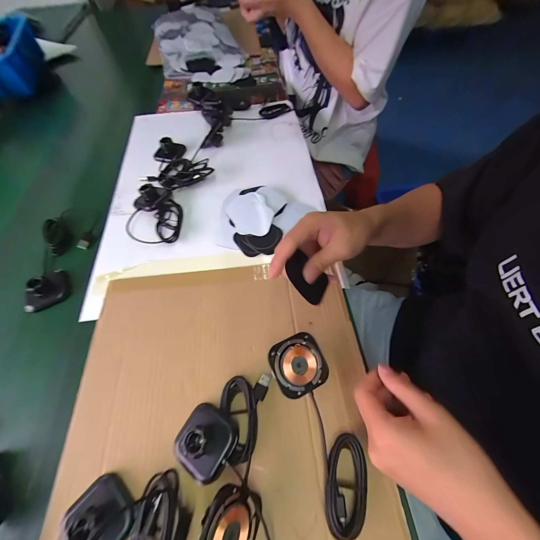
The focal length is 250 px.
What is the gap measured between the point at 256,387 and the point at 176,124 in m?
0.619

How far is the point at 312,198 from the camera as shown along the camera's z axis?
451 millimetres

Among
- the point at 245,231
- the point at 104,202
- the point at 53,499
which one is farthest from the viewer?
the point at 104,202

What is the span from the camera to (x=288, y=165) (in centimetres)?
52.2

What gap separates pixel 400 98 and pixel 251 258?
7.586ft

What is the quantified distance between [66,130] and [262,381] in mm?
948

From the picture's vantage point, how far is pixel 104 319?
347mm

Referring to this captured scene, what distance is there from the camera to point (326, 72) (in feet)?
2.024

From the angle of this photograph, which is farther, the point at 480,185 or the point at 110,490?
the point at 480,185

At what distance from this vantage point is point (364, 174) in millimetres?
862

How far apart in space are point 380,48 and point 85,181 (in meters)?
0.907

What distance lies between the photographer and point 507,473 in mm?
251

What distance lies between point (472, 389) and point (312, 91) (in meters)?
0.709

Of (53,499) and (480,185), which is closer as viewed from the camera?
(53,499)

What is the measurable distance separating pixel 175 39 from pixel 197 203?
0.659 metres

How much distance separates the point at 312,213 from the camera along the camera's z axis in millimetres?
264

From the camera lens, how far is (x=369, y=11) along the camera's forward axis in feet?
1.548

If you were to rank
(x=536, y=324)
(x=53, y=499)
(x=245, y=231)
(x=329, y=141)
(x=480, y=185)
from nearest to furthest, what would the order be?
1. (x=536, y=324)
2. (x=53, y=499)
3. (x=480, y=185)
4. (x=245, y=231)
5. (x=329, y=141)

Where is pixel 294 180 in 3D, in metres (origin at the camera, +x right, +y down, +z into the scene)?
(0.048, -0.176, 0.498)

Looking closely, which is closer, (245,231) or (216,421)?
(216,421)

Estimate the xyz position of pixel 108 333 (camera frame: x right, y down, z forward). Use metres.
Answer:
(-0.217, 0.086, 0.341)

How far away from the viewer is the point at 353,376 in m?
0.307

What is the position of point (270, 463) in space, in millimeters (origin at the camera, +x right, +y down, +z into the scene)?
(1, 201, 262)
